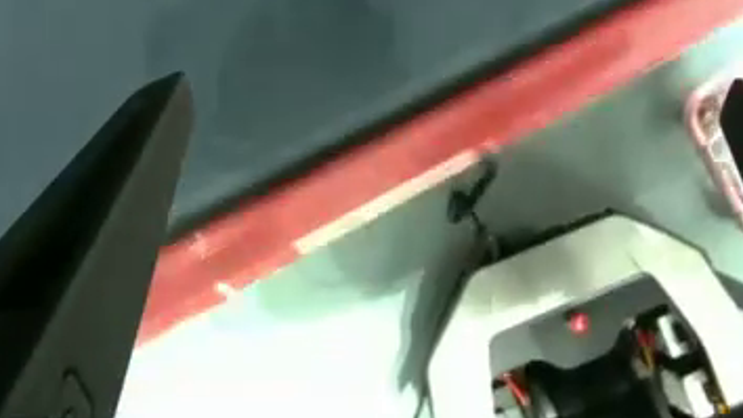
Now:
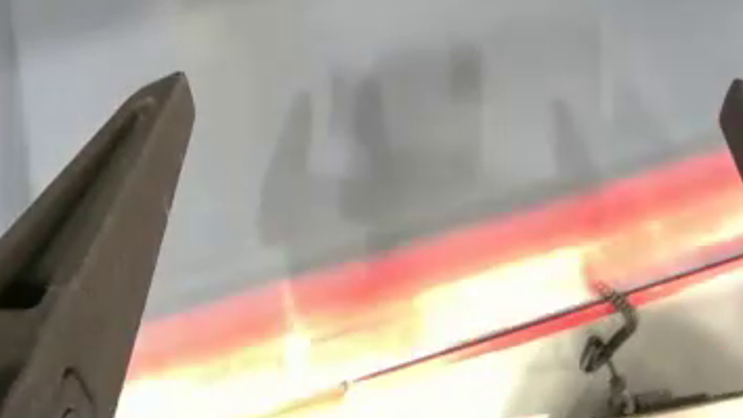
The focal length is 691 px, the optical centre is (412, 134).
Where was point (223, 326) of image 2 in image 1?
out of view
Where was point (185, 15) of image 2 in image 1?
out of view
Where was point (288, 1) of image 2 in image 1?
out of view
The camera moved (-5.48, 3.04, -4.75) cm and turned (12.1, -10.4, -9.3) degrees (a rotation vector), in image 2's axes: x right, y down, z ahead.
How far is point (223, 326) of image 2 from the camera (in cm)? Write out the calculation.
Same point in image 1: out of view, so can't triangulate
Depth ~ 26.5 cm
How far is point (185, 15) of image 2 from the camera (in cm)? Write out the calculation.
Same point in image 1: out of view, so can't triangulate
Depth ~ 31.3 cm
